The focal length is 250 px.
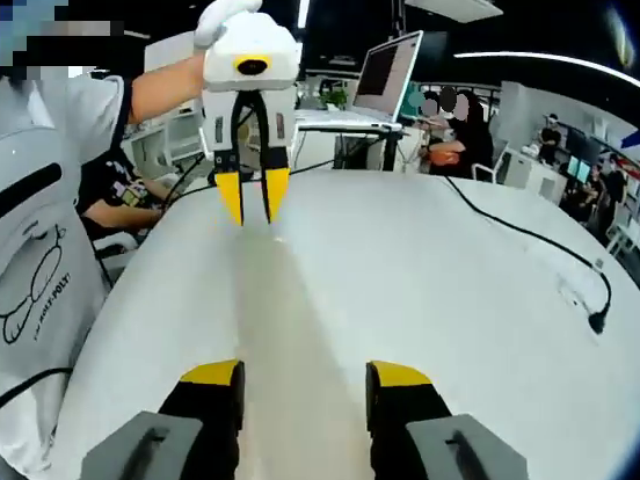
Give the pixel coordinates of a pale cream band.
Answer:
(275, 358)

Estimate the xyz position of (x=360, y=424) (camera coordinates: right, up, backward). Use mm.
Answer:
(26, -112, -117)

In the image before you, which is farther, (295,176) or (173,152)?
(173,152)

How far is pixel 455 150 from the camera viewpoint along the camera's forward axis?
1752mm

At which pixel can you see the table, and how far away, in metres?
(460, 289), 0.225 metres

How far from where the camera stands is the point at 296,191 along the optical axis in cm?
42.4

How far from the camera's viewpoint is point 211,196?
1.319 feet

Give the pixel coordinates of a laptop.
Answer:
[391, 74]

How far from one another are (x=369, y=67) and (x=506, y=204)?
0.561 m

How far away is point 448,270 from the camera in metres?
0.252

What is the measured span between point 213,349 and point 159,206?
776 millimetres

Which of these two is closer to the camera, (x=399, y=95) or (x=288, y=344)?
(x=288, y=344)

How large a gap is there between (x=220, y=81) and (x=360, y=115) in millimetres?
556

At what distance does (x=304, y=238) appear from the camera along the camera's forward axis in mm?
295

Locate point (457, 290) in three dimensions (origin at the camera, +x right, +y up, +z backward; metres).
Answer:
(0.144, -0.051, -0.224)

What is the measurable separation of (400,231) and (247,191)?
26.7cm

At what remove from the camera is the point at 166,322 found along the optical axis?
172mm

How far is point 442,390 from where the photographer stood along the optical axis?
5.28 inches

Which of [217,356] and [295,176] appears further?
[295,176]

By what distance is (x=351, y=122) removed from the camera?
1.542 feet
